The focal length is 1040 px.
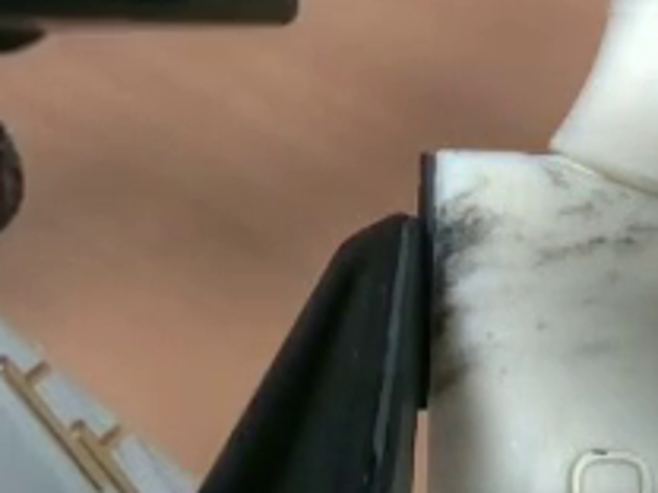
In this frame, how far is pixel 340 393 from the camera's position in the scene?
102 millimetres

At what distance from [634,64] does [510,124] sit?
54.5cm

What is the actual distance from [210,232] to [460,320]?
21.18 inches

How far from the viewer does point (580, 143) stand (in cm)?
12.2

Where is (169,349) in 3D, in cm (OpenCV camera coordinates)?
(-8.4, 5.6, 58.8)

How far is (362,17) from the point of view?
2.627 feet

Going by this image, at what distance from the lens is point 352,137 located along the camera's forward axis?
27.23 inches

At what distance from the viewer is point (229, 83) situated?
770 mm

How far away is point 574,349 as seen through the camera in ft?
0.382

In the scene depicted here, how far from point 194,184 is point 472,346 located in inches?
22.90

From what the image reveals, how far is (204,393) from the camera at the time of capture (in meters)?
0.558

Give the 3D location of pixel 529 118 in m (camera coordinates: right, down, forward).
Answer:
(0.130, -0.083, 0.662)

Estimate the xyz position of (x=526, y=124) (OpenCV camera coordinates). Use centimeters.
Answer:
(12.6, -7.8, 65.4)

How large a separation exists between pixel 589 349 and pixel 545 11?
683 millimetres

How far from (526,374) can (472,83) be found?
611 millimetres

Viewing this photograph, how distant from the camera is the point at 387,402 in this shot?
101 mm

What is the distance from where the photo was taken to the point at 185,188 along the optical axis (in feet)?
2.263
